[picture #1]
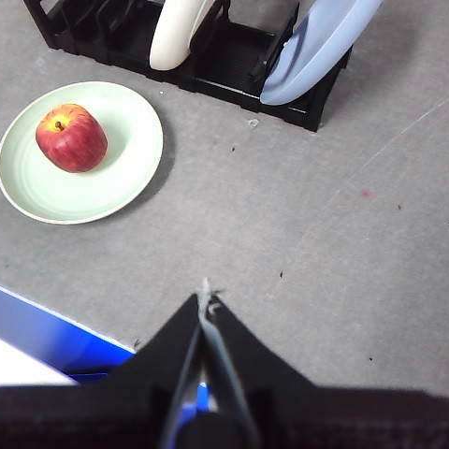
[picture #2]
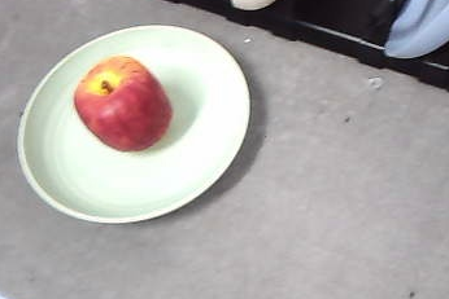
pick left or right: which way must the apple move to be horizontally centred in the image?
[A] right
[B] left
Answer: [A] right
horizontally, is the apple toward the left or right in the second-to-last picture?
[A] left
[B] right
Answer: [A] left
